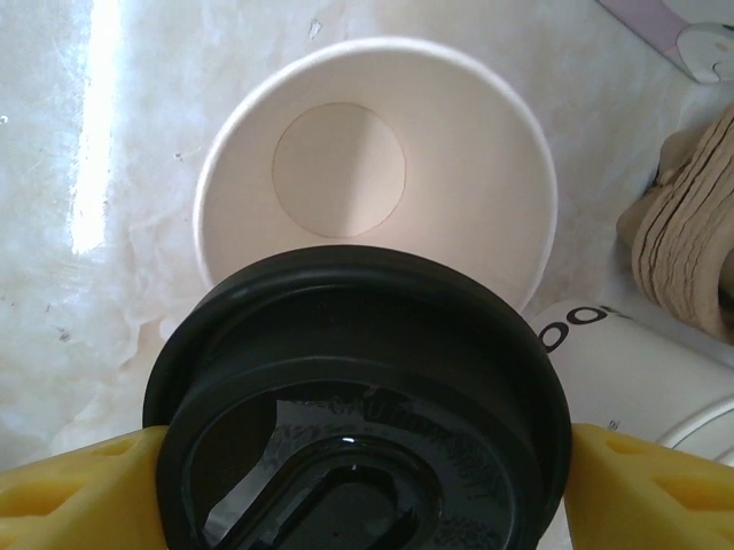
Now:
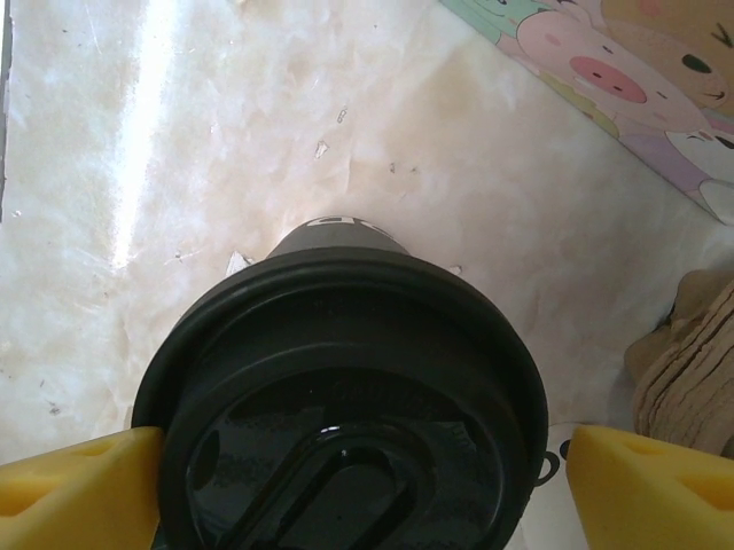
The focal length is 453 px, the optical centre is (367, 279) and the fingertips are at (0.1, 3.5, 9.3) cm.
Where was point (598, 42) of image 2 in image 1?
out of view
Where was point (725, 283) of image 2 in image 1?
[708, 126]
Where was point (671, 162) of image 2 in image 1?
[650, 15]
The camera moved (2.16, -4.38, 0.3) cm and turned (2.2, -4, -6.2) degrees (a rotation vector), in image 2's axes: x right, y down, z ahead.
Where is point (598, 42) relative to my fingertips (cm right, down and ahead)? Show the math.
Same point in image 1: out of view, so can't triangulate
Depth ≈ 12.7 cm
Right of the camera = (x − centre x) × depth ÷ focal length = (598 − 367) × 12.7 ÷ 453 = 6.5 cm
Down from the camera = (y − centre y) × depth ÷ focal length = (42 − 279) × 12.7 ÷ 453 = -6.6 cm
From the fingertips = (right, down, depth) − fingertips = (6.5, -6.6, 12.7) − (0.1, 3.5, 9.3) = (6.4, -10.1, 3.4) cm
Would the fingertips close on that exact spot? no
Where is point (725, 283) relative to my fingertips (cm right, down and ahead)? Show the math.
Same point in image 1: (708, 126)
Lens distortion: small
Without the rotation = (708, 126) rotated by (-2.2, 4, 6.2) degrees = (771, 178)
Shift in y = 178 − 283 = -105 px
Pixels from centre = 178 − 279 = -101 px
Depth = (focal length × move down − pixels from centre × move ahead) ÷ shift = (453 × (-4.38) − (-101) × 0.3) ÷ (-105) = (-1984.14 − (-30.3)) ÷ (-105) = -1953.84 ÷ (-105) = 18.6 cm
Right of the camera ≈ 14.9 cm
Down from the camera ≈ 0.2 cm
From the fingertips = (right, down, depth) − fingertips = (14.9, 0.2, 18.6) − (0.1, 3.5, 9.3) = (14.8, -3.3, 9.3) cm
Would the fingertips close on that exact spot? no
